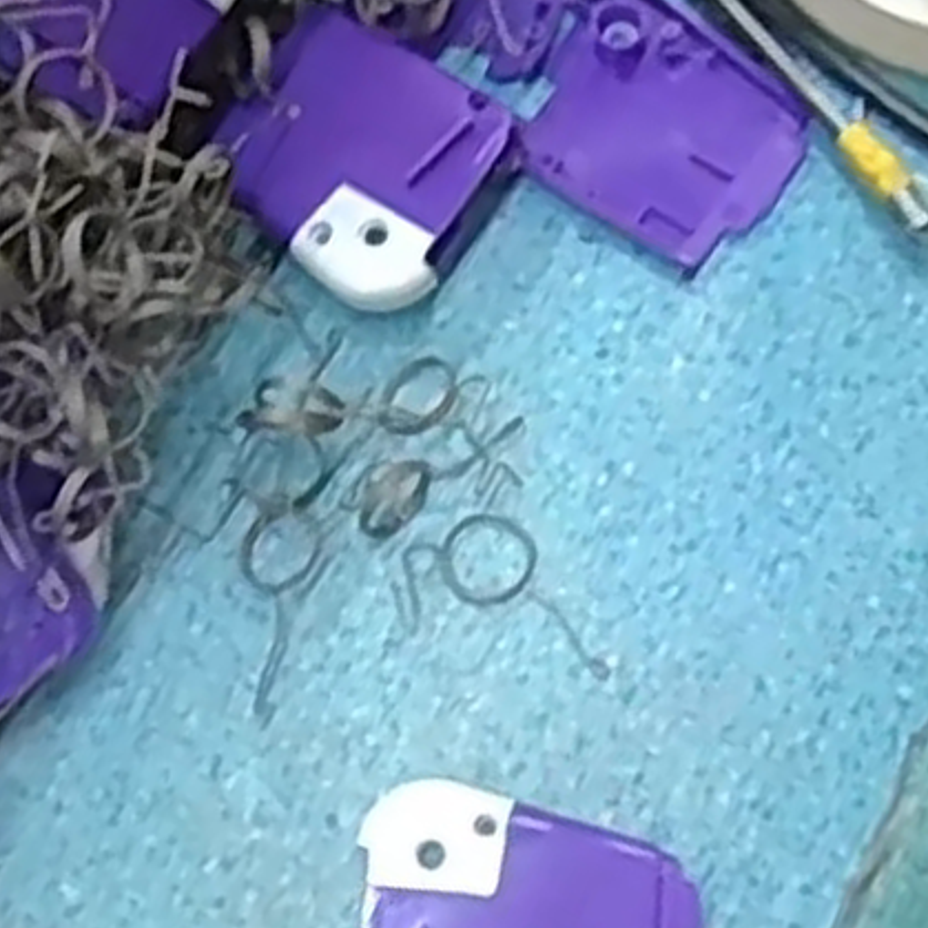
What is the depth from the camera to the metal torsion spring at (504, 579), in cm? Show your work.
Opposite edges: (395, 598), (609, 661)
Real size across the view ≈ 4.5 cm
Size in the image = √((609 - 395)² + (661 - 598)²) = 223 px
Focal length ≈ 1580 px
Depth = focal length × real size / size in the image = 1580 × 4.5 / 223 = 31.9 cm
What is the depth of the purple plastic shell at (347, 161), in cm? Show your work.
Opposite edges: (217, 133), (438, 275)
Real size across the view ≈ 5.6 cm
Size in the image = √((438 - 217)² + (275 - 133)²) = 263 px
Depth = focal length × real size / size in the image = 1580 × 5.6 / 263 = 33.6 cm
